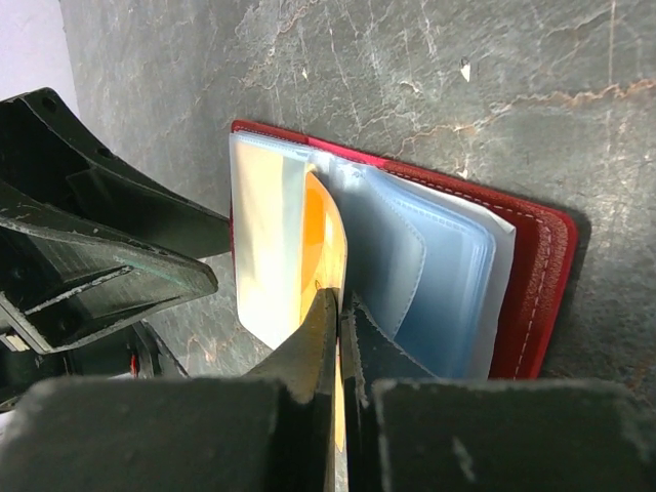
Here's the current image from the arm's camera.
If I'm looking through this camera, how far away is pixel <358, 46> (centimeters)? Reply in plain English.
The depth is 13 centimeters.
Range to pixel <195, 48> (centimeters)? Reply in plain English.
Maybe 24 centimeters.
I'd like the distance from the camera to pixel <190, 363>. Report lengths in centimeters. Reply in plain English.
37 centimeters, roughly.
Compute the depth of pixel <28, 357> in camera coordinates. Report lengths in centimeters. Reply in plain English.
Its depth is about 46 centimeters.
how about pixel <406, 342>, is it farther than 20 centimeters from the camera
Nope
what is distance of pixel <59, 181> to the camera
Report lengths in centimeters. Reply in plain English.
About 22 centimeters from the camera.
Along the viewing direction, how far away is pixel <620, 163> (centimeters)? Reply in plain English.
Estimated at 8 centimeters.
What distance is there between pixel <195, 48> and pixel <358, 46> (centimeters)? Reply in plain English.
14 centimeters or so.
